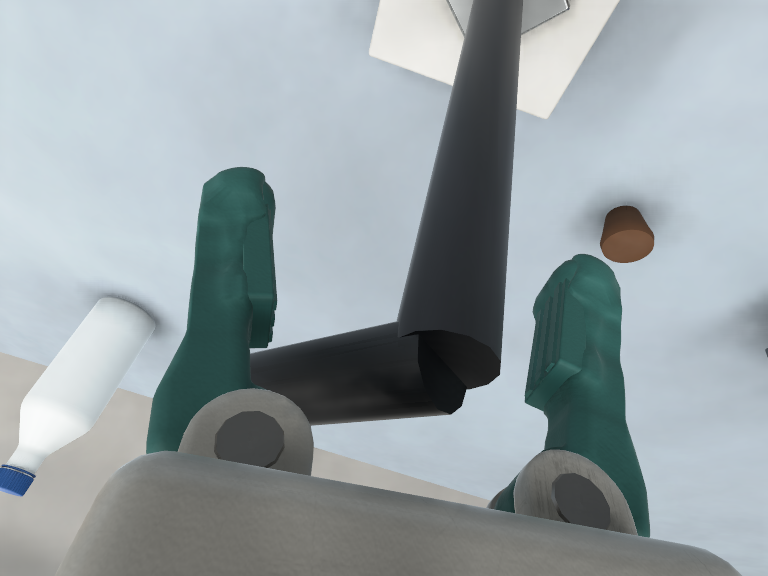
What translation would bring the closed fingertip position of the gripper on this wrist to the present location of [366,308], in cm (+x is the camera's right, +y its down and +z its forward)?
(-2.9, 3.6, 43.0)

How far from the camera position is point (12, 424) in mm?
1485

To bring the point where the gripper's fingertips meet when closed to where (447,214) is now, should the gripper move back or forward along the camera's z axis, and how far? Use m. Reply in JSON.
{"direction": "back", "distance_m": 0.019}

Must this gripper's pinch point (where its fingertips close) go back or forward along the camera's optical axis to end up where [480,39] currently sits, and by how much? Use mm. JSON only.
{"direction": "forward", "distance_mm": 37}

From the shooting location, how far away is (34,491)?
1.40m

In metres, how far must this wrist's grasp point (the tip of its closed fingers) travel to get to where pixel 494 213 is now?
0.03

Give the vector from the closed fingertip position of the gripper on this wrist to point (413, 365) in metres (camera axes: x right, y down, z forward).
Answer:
(-0.003, 0.025, -0.039)

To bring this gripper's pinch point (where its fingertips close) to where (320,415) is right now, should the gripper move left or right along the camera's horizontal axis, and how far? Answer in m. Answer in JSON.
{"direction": "left", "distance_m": 0.022}

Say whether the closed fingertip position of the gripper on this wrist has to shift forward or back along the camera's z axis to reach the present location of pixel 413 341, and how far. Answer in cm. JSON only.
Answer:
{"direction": "back", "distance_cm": 3.8}

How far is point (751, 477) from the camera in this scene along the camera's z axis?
2.214 feet

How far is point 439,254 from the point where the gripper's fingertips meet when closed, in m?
0.03

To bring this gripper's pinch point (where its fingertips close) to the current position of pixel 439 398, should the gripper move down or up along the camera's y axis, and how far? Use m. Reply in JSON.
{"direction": "down", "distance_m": 0.032}

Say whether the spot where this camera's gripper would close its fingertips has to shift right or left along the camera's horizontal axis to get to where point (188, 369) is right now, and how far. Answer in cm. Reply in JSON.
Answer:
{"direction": "left", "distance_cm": 3.8}

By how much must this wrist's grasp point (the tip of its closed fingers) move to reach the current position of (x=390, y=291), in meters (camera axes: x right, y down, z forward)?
(-0.001, 0.015, 0.395)

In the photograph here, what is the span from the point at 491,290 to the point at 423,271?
1.4 centimetres

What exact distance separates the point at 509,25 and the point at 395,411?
0.15 meters

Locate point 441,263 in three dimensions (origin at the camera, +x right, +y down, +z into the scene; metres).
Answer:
(0.012, -0.005, 0.093)

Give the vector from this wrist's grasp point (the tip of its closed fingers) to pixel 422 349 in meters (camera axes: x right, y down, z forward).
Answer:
(-0.001, 0.023, -0.038)

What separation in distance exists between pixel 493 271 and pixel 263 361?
2.25 inches

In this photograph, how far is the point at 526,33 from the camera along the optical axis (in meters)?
0.23
